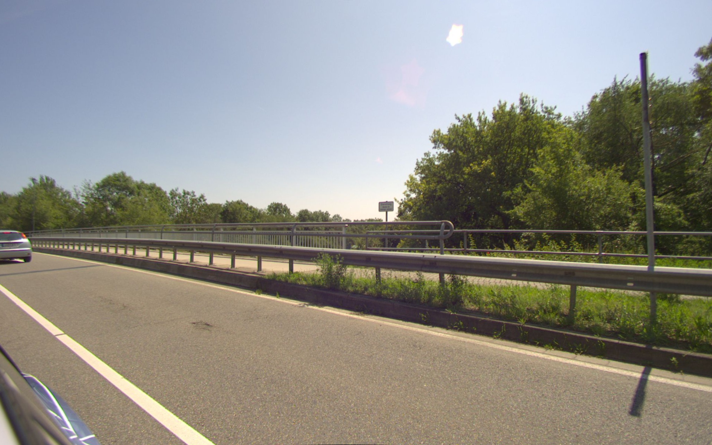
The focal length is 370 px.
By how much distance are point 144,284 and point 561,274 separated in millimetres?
9410

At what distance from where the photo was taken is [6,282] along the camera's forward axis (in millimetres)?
10788

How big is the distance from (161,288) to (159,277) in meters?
2.17

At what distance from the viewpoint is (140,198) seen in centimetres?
4566

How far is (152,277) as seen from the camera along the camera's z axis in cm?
1104

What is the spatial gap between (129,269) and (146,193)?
142ft

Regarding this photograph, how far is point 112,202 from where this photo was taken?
47135 millimetres

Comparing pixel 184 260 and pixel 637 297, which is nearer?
pixel 637 297

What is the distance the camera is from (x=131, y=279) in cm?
1069

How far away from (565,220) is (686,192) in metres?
6.61

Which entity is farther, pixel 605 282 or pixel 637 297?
pixel 637 297

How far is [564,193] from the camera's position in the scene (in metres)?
15.3

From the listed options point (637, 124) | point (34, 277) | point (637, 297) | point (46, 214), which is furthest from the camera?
point (46, 214)

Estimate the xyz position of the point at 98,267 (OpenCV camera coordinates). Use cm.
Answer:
(-970, 174, 1427)

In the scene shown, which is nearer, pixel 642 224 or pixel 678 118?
pixel 642 224

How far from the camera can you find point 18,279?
36.4ft

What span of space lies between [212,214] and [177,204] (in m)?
5.49

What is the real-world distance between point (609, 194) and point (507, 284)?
10.4 meters

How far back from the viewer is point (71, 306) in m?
7.00

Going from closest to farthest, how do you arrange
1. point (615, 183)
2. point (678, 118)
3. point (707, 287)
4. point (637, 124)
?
1. point (707, 287)
2. point (615, 183)
3. point (678, 118)
4. point (637, 124)

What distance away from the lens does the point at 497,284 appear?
7.27 m

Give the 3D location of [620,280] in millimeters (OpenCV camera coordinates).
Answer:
(3259, 693, 4466)

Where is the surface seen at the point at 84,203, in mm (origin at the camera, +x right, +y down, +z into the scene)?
(-42974, -2721, 59749)
